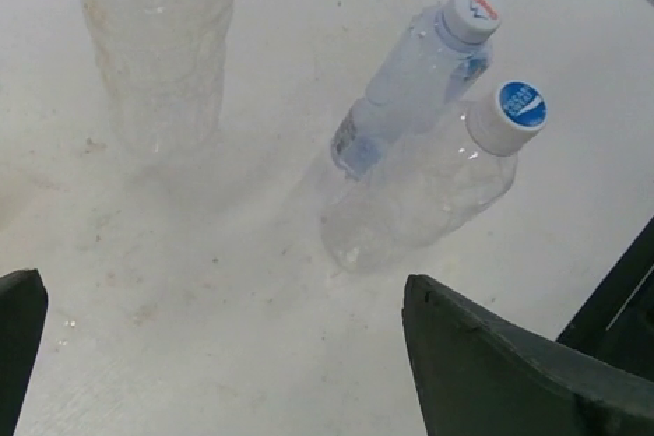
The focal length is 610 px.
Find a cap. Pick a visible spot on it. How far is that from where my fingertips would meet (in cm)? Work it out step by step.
Where the fingertips would meet: pixel (221, 284), depth ≈ 14.9 cm
Cap: pixel (506, 116), depth ≈ 28.1 cm
Ahead = object depth - fingertip depth = 28.1 - 14.9 = 13.2 cm
Right of the fingertips ≈ 12.8 cm
Down from the fingertips ≈ -6.3 cm
Total distance = √(ahead² + right² + down²) = √(13.2² + 12.8² + (-6.3)²) = 19.4 cm
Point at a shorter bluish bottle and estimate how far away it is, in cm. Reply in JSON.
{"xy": [440, 55], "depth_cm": 36.1}
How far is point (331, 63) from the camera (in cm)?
53.8
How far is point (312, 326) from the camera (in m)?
0.445
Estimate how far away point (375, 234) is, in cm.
41.4
